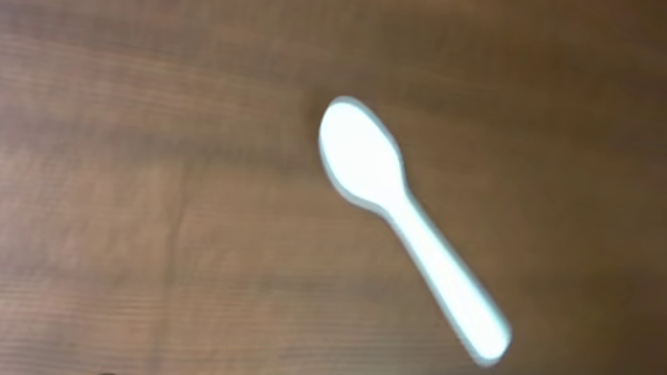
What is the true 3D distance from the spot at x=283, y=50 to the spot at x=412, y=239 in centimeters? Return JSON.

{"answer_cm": 11.5}

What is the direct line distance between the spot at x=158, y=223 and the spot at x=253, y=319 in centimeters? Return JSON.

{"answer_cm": 6.1}

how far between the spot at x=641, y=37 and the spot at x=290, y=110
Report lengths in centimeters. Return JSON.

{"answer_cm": 24.5}

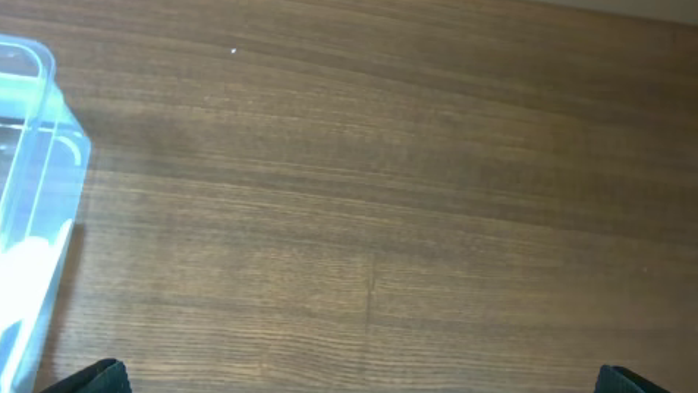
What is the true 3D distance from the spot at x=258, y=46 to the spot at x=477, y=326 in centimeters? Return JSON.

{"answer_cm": 31.0}

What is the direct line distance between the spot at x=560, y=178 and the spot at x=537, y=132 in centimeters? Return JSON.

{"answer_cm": 4.9}

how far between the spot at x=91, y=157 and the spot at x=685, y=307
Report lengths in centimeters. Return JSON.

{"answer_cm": 51.4}

